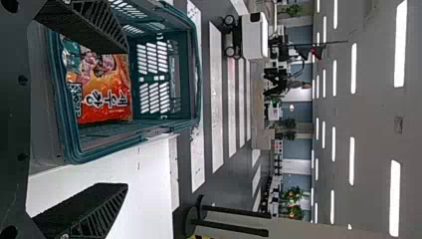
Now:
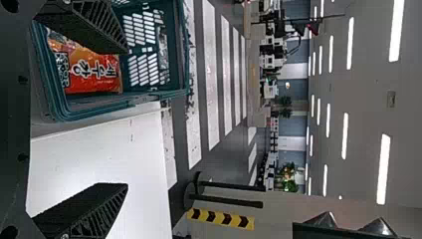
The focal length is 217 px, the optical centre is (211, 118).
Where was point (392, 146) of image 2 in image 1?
[403, 174]
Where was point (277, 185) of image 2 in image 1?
[281, 210]
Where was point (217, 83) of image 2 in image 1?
[222, 105]
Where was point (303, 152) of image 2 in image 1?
[308, 176]
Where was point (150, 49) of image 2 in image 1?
[162, 77]
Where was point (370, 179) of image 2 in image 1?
[381, 208]
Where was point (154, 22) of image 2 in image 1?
[167, 51]
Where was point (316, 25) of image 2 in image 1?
[319, 50]
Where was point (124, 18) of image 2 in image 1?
[138, 47]
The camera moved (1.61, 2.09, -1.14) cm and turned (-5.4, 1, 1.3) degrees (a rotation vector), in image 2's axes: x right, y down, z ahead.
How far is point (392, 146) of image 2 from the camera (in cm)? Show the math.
Match in image 1: (403, 174)
Lens distortion: small
Without the rotation = (403, 174) rotated by (5.4, -1, -1.3) degrees = (394, 148)
Disparity in x = 394 - 392 = 2 px, too small to triangulate
Depth ≈ 325.6 cm
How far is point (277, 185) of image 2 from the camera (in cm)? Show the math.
Match in image 1: (281, 210)
Lens distortion: small
Without the rotation = (281, 210) rotated by (5.4, -1, -1.3) degrees = (276, 185)
Disparity in x = 276 - 277 = -1 px, too small to triangulate
Depth ≈ 991.8 cm
